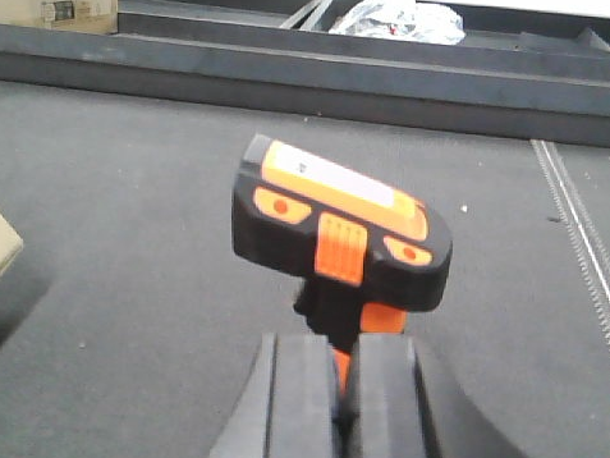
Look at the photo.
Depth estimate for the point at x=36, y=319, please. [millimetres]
The point at x=36, y=319 sits about 470 mm away.
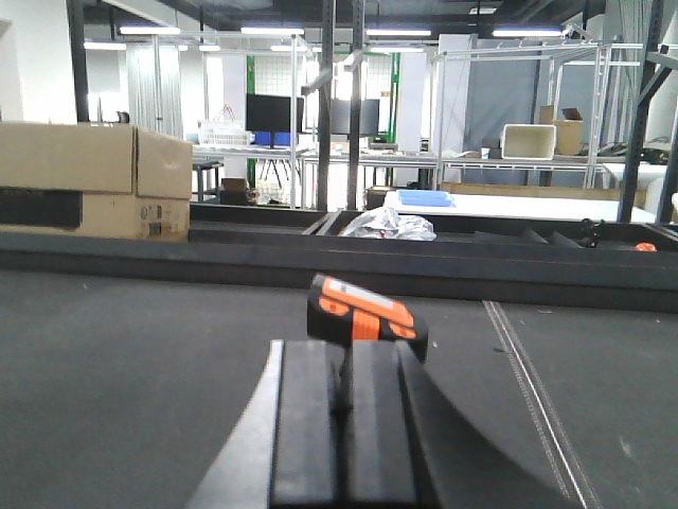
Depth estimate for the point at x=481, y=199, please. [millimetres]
The point at x=481, y=199 sits about 2459 mm away.
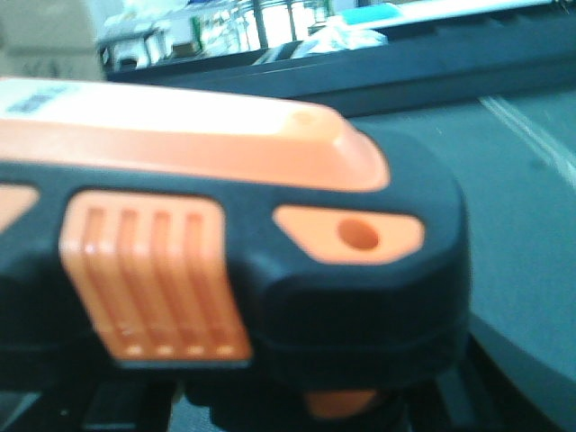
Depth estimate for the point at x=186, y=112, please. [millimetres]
The point at x=186, y=112 sits about 80 mm away.
